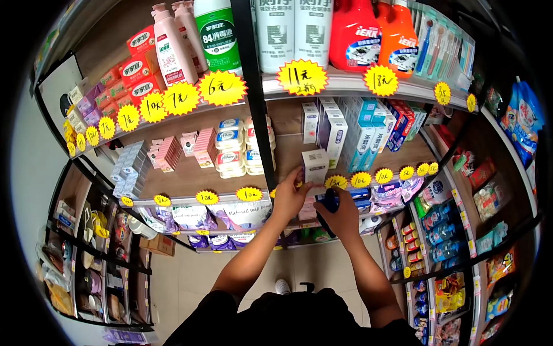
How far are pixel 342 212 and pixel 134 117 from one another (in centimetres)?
58.0

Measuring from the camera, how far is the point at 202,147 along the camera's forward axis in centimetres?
68.1

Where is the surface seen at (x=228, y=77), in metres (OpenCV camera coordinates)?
(-0.100, -0.177, 0.294)

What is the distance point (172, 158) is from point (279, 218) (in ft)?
2.114

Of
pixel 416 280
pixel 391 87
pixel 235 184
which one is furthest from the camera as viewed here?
pixel 416 280

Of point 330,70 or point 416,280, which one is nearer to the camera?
point 330,70

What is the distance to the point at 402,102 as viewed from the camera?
65.6 centimetres

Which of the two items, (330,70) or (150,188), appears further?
(150,188)

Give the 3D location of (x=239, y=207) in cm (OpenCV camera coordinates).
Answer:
(-20.3, 18.4, 83.5)

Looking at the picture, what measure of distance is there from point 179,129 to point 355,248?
87.4 cm

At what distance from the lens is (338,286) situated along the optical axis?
4.276 ft

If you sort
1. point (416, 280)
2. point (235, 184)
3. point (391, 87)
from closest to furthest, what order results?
point (391, 87) → point (235, 184) → point (416, 280)

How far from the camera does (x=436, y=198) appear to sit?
83.0 cm

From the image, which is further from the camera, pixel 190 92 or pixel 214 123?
pixel 214 123

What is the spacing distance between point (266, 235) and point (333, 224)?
6.56 inches

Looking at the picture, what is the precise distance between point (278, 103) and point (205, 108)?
1.449ft

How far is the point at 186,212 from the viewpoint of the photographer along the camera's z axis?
0.899 meters

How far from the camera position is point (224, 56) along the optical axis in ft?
0.858

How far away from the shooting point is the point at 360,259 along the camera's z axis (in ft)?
1.197

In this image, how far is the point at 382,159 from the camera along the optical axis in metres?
0.739

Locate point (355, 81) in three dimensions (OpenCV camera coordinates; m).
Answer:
(0.160, -0.189, 0.318)

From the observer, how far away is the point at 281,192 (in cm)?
41.8

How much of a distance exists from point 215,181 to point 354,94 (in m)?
0.611
